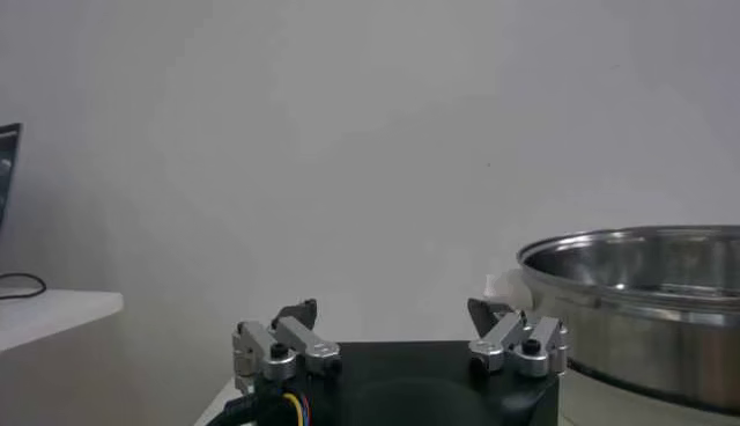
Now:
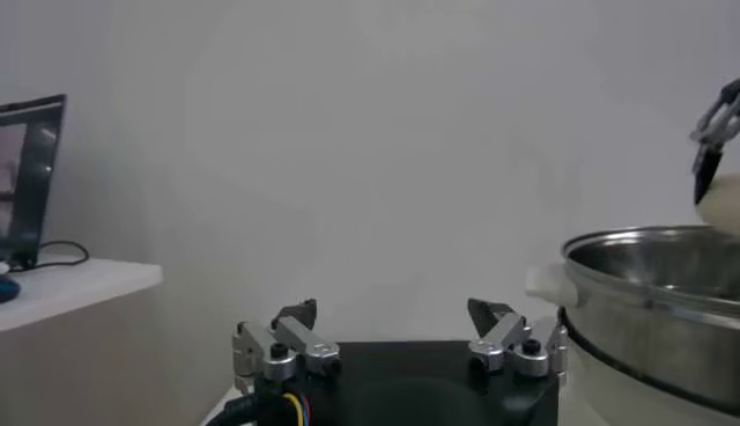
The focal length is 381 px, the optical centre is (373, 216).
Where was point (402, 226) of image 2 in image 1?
[371, 241]
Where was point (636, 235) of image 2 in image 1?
[586, 239]
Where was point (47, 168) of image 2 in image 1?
[2, 198]
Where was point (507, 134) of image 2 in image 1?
[466, 149]
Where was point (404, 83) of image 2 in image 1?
[366, 103]
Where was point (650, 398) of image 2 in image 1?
[600, 392]
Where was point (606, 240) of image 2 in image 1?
[559, 245]
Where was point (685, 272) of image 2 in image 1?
[632, 271]
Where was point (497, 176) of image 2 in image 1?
[460, 189]
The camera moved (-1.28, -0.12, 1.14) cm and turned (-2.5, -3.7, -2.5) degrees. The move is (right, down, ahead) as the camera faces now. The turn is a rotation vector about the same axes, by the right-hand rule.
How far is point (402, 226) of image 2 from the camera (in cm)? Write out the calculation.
Match in image 1: (371, 241)
Lens distortion: small
With the camera's turn undone = (371, 241) rotated by (2.5, 3.7, 2.5) degrees = (395, 225)
Parallax in x = 395 - 402 = -7 px, too small to triangulate
Depth ~ 66.8 cm
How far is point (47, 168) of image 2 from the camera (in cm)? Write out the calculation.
Match in image 1: (2, 198)
Lens distortion: small
With the camera's turn undone = (2, 198) rotated by (2.5, 3.7, 2.5) degrees = (47, 168)
Parallax in x = 47 - 47 = 0 px, too small to triangulate
Depth ~ 57.1 cm
